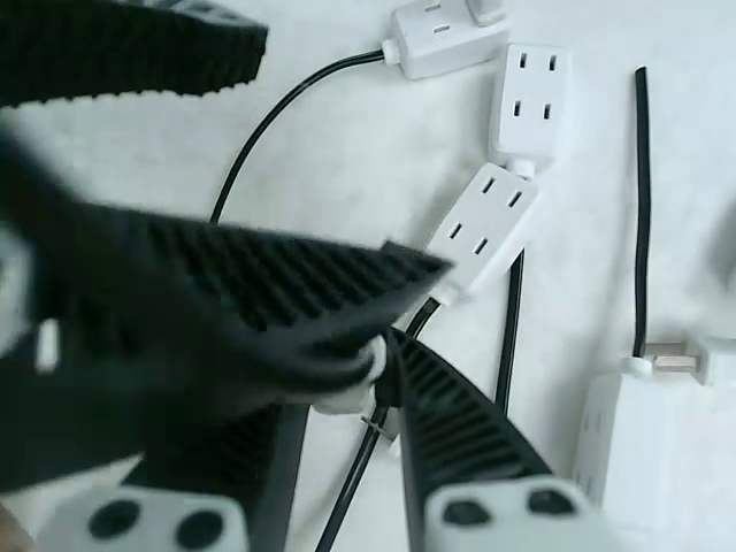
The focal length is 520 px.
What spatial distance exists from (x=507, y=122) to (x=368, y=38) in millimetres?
87

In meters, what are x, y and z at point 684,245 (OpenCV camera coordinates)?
(0.130, -0.009, 0.211)

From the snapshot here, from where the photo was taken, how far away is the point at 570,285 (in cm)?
21.1

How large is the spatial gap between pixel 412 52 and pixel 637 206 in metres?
0.11

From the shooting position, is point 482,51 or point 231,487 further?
point 482,51

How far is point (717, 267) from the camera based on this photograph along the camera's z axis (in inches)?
8.15

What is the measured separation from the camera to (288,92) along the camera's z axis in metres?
0.26

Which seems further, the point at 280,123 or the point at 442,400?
the point at 280,123

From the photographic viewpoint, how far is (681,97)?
8.92 inches

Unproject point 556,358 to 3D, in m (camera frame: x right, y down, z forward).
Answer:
(0.076, 0.035, 0.205)

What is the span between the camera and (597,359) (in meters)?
0.20

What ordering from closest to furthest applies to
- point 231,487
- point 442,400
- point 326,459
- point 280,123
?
1. point 231,487
2. point 442,400
3. point 326,459
4. point 280,123

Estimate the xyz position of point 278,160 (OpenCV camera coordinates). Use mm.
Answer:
(-39, -50, 245)

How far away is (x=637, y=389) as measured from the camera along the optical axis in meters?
0.17

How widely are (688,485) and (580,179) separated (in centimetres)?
12.3

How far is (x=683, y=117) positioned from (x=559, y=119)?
60 mm

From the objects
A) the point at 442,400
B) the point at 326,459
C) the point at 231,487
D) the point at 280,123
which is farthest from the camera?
the point at 280,123

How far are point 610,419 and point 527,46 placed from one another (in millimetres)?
150

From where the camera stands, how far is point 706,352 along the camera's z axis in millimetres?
184

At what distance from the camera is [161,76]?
8.3cm

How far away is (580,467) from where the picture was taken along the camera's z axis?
18.8 cm

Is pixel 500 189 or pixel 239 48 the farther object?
pixel 500 189

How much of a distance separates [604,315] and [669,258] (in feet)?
0.12
